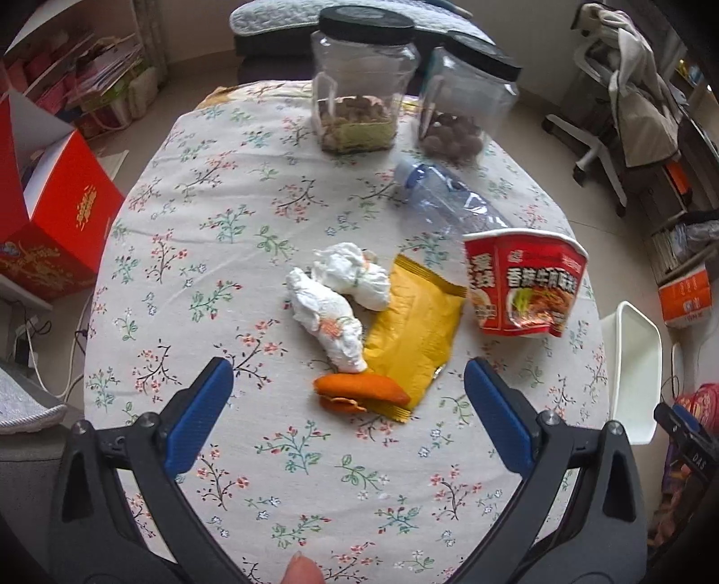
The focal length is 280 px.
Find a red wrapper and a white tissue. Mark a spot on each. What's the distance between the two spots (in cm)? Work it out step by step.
Red wrapper: pixel (525, 274), depth ≈ 18.5 cm
White tissue: pixel (323, 311), depth ≈ 20.0 cm
Offset in the image plane ≈ 15.9 cm
Depth offset = 20.0 - 18.5 = 1.5 cm
Total distance = sqrt(offset in the image plane^2 + depth offset^2) = sqrt(15.9^2 + 1.5^2) = 16.0 cm
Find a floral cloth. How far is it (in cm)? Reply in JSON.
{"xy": [236, 201], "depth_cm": 26.3}
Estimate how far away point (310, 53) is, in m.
0.421
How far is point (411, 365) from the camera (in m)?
0.207
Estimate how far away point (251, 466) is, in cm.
17.4
